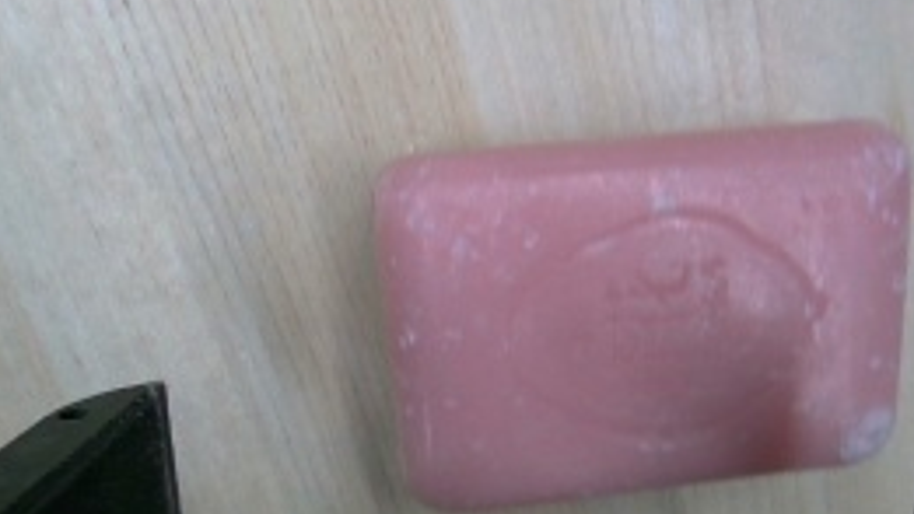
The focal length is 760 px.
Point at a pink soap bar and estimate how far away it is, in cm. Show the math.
Location: (646, 284)
Edge pixels: (390, 337), (903, 296)
Size in pixels = √((903 − 390)² + (337 − 296)²) = 515 px
Real size ≈ 7.3 cm
Distance = focal length × real size ÷ size in pixels = 760 × 7.3 ÷ 515 = 10.8 cm
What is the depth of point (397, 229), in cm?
10.1
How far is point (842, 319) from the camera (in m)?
0.107
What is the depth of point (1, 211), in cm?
12.1
